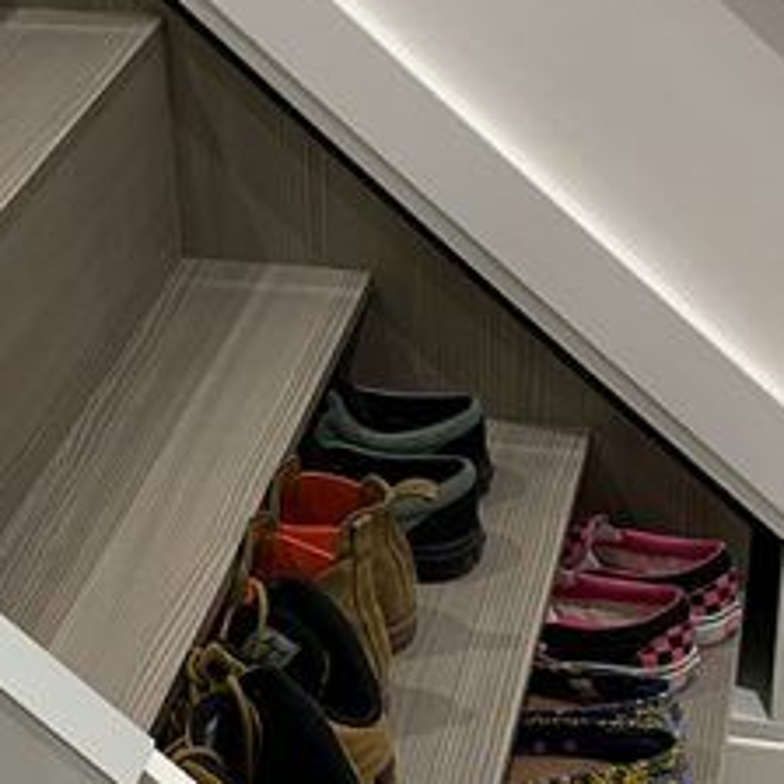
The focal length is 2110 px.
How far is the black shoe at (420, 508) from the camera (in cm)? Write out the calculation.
Edges: (302, 467), (484, 467)
Physical size across the view ≈ 15.6 cm
Apparent size = 484 − 302 = 182 px
Distance = focal length × physical size ÷ apparent size = 2110 × 15.6 ÷ 182 = 180.9 cm
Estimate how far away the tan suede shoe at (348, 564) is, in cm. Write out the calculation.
Edges: (273, 488), (417, 617)
Physical size across the view ≈ 15.8 cm
Apparent size = √((417 − 273)² + (617 − 488)²) = 193 px
Distance = focal length × physical size ÷ apparent size = 2110 × 15.8 ÷ 193 = 172.7 cm
